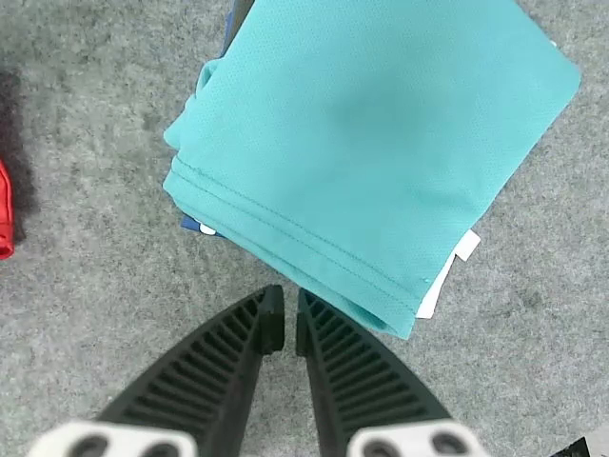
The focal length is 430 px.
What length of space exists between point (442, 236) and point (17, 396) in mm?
274

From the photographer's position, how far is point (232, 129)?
198 mm

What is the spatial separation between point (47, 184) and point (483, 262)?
28.0 centimetres

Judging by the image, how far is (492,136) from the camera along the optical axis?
0.651 ft

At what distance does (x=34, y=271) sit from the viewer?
0.263 metres

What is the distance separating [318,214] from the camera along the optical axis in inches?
7.91

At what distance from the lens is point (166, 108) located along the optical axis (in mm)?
260

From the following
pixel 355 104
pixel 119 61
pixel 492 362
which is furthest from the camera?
pixel 492 362

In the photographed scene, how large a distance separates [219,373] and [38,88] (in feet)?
0.781

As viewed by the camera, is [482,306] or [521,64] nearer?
[521,64]

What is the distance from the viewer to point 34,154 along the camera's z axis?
0.255 meters

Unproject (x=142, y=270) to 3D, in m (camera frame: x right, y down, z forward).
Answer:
(-0.107, 0.026, 0.268)

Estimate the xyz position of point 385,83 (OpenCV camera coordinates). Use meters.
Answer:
(0.033, -0.066, 0.194)

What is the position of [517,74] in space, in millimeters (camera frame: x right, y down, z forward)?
(93, -71, 197)

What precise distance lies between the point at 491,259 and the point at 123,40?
26.9cm

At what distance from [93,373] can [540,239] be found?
11.96 inches

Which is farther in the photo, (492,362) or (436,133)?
(492,362)

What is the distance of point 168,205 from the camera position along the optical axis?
0.875 ft

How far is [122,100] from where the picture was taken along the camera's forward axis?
0.257 metres

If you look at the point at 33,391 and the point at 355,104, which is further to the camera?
the point at 33,391

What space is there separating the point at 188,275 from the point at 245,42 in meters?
0.145

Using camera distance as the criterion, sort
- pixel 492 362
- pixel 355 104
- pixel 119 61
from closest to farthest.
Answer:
1. pixel 355 104
2. pixel 119 61
3. pixel 492 362

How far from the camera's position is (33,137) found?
0.254m
